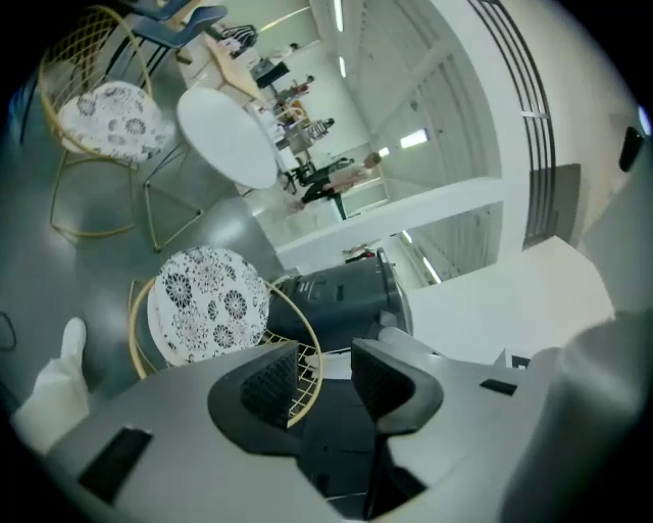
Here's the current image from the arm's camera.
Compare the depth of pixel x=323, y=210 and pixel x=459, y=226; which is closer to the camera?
pixel x=459, y=226

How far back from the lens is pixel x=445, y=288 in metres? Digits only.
1.41

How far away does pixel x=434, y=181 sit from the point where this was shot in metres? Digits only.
2.45

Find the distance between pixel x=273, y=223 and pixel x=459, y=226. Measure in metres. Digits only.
3.13

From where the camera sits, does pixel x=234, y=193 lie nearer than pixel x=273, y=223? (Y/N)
Y

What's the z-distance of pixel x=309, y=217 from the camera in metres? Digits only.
3.65

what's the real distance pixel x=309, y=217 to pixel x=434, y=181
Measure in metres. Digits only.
2.83

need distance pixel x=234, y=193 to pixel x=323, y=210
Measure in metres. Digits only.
3.00

